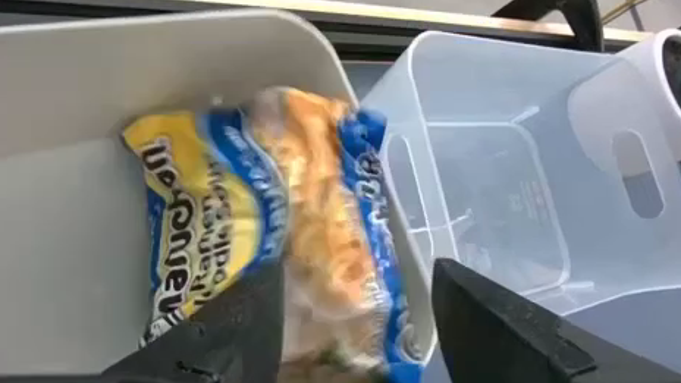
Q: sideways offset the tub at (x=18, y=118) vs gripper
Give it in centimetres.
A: 11.6 centimetres to the left
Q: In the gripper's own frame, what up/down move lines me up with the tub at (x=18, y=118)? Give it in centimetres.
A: 2.4 centimetres up
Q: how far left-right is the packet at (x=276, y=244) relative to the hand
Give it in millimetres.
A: 24 millimetres to the left
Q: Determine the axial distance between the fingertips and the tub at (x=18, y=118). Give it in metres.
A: 0.069 metres
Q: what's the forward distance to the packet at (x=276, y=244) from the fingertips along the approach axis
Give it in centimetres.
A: 4.6 centimetres
